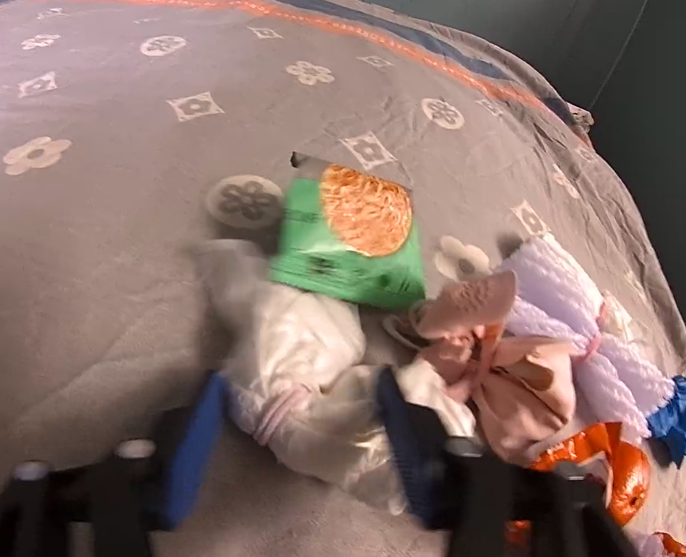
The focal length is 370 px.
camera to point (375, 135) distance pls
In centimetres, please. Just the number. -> 27.6
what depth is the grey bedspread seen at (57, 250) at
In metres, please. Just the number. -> 0.134
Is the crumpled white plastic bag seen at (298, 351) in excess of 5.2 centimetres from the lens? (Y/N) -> Y
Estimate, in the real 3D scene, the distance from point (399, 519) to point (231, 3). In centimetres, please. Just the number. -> 60.6
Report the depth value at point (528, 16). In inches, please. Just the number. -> 40.7
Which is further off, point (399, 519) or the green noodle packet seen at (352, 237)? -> green noodle packet seen at (352, 237)
